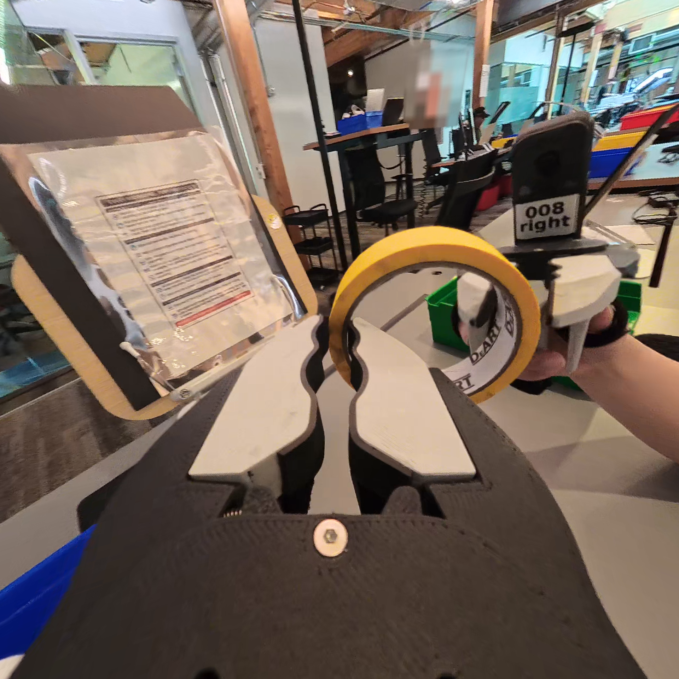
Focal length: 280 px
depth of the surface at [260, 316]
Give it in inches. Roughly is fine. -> 18
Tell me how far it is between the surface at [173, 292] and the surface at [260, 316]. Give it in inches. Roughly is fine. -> 5
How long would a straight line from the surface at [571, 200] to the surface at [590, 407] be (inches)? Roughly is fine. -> 14
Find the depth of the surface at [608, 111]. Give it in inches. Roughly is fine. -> 162
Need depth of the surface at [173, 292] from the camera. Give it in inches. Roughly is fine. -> 15
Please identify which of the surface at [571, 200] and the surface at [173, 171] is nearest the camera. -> surface at [571, 200]
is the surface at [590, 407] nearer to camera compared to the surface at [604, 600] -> no
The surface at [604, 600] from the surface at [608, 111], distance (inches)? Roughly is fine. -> 251
